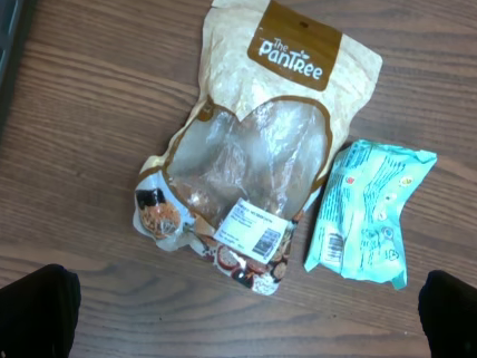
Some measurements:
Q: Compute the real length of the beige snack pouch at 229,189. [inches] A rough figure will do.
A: 8 in
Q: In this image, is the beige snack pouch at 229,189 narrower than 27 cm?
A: Yes
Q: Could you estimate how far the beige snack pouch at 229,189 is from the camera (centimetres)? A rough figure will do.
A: 27 cm
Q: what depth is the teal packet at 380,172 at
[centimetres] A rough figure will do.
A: 29 cm
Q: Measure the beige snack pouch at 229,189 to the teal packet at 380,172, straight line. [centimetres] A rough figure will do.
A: 12 cm
